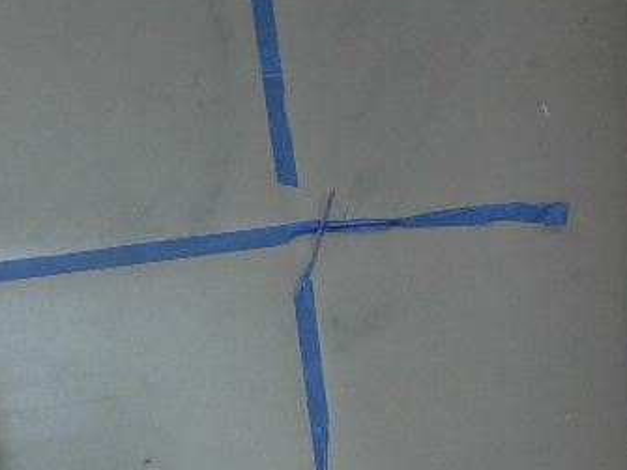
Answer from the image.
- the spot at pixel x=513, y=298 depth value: 435 mm.
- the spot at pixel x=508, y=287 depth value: 434 mm.
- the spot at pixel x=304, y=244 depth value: 433 mm.
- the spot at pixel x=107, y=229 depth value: 433 mm.
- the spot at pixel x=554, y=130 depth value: 425 mm.
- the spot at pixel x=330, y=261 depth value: 434 mm.
